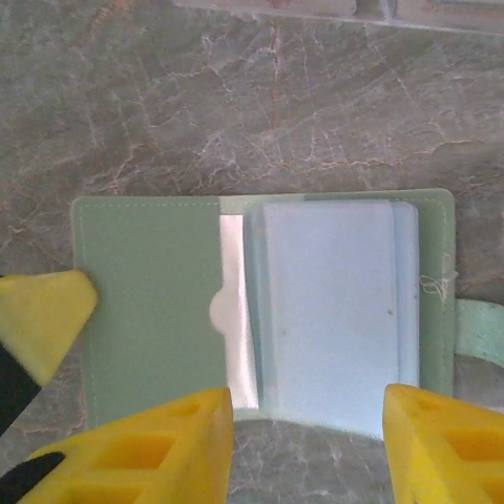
**Question:** Is the pale card at (327, 316) within a radius of 2 inches around the gripper fingertips? Answer yes or no.
**Answer:** no

